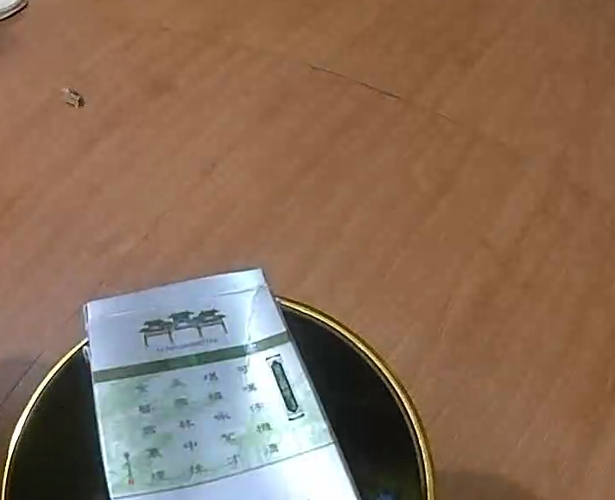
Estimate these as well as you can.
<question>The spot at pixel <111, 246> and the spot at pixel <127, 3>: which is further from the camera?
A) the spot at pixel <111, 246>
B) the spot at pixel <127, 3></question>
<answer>B) the spot at pixel <127, 3></answer>
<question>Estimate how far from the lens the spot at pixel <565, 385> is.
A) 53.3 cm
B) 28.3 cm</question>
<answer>A) 53.3 cm</answer>
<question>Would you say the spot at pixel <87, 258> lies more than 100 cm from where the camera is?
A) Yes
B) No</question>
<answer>B) No</answer>
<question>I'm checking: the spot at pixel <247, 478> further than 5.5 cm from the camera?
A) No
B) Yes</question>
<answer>B) Yes</answer>
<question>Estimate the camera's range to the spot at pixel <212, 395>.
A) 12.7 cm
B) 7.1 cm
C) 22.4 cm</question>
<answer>A) 12.7 cm</answer>
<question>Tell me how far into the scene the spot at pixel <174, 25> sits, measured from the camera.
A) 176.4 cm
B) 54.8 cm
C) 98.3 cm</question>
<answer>C) 98.3 cm</answer>
